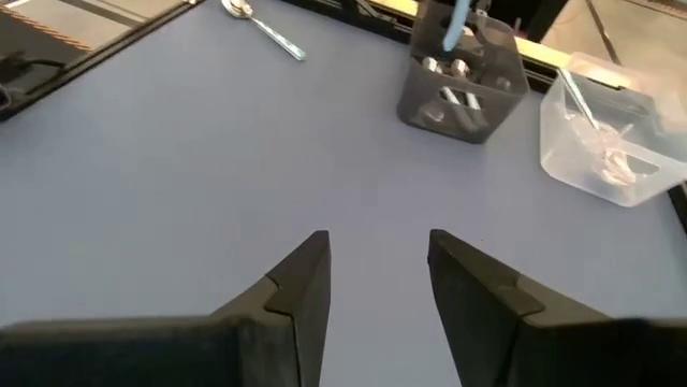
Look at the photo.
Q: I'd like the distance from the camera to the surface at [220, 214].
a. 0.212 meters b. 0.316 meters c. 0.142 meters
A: b
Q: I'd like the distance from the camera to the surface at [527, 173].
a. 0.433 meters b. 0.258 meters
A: a
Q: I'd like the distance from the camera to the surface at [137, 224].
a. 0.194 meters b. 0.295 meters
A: b
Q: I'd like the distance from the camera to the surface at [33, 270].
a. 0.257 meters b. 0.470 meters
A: a
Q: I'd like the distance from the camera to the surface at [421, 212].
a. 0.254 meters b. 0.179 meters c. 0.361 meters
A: c
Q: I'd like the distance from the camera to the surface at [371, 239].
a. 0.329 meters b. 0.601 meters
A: a
